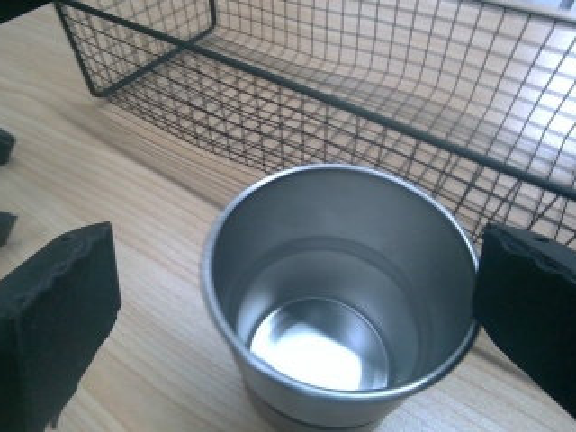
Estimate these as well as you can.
Query: Say whether the surface at x=504, y=407 is located less than 8cm from the camera that shot this.
a: Yes
b: No
Result: b
Query: Depth estimate for the surface at x=524, y=166, please.
a: 6.3cm
b: 25.9cm
c: 10.1cm
d: 16.1cm
Result: b
Query: Is the surface at x=544, y=287 more distant from the camera than 3cm?
a: No
b: Yes
Result: b
